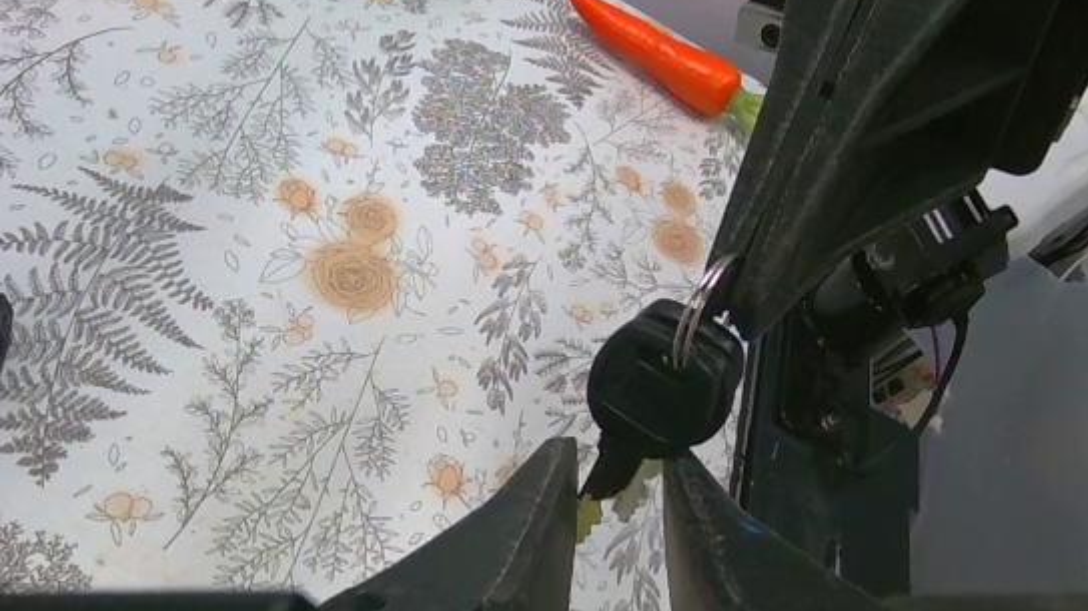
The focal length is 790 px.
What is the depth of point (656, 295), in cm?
49.9
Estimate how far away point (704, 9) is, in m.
0.676
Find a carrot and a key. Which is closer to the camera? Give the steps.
Carrot: at (652, 53), depth ≈ 58.9 cm
Key: at (662, 387), depth ≈ 13.1 cm
Depths: 13.1 < 58.9
Closer: key
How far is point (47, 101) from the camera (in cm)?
37.8
